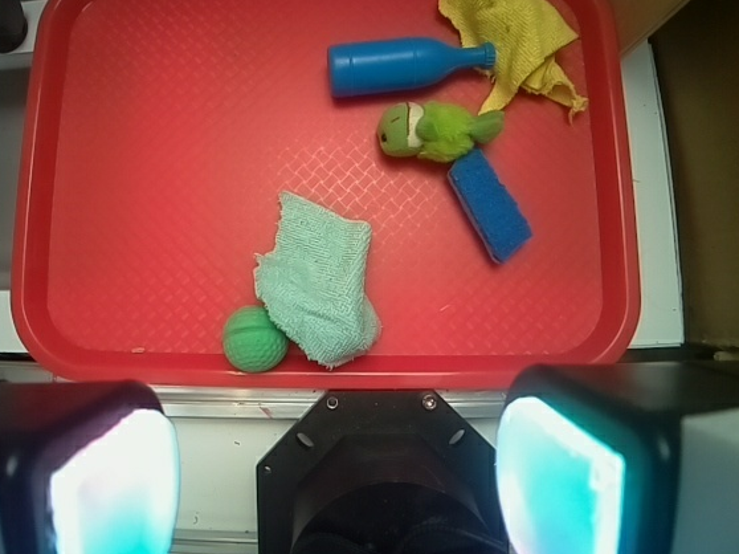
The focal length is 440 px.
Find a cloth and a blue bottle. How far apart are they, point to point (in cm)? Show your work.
Cloth: at (489, 4), depth ≈ 28.3 cm
Blue bottle: at (397, 64), depth ≈ 27.9 cm
Offset across the image ≈ 7.7 cm
Depth offset = 28.3 - 27.9 = 0.4 cm
Total distance = sqrt(offset across the image^2 + depth offset^2) = sqrt(7.7^2 + 0.4^2) = 7.7 cm
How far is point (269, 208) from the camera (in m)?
0.296
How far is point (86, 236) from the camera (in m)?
0.299
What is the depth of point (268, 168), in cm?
29.9
